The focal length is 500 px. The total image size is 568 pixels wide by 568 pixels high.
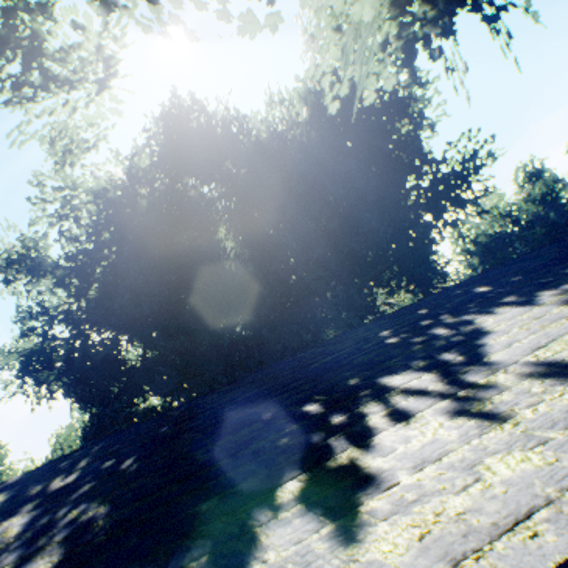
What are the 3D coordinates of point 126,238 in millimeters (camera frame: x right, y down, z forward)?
(-6998, -1870, 21965)

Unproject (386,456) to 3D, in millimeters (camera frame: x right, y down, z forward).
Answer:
(589, 1013, 2831)

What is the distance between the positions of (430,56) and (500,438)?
10826mm

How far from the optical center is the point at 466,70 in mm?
10971

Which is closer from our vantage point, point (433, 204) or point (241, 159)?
point (241, 159)

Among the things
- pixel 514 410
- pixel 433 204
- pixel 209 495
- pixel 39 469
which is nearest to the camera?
pixel 514 410

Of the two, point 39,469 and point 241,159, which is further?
point 241,159

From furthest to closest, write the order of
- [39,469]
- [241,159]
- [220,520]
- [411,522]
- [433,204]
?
[433,204], [241,159], [39,469], [220,520], [411,522]

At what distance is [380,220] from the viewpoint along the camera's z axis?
77.7 ft

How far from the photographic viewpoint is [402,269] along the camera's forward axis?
28329 mm

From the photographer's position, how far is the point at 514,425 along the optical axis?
268cm

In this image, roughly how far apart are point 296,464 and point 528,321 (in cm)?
297

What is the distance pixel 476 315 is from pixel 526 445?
4066 mm

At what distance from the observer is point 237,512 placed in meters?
2.73

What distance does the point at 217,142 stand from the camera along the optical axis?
23.5 meters

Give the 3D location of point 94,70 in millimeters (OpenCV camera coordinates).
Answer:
(-4188, -4541, 11346)

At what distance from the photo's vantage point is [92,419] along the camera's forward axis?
26.7 m

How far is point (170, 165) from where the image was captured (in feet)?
81.4

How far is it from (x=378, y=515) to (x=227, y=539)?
0.82m

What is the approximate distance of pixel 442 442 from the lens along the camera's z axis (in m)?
2.77

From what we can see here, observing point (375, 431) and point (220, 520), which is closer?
point (220, 520)

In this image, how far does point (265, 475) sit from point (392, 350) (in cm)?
311

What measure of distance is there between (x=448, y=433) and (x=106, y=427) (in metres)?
23.6
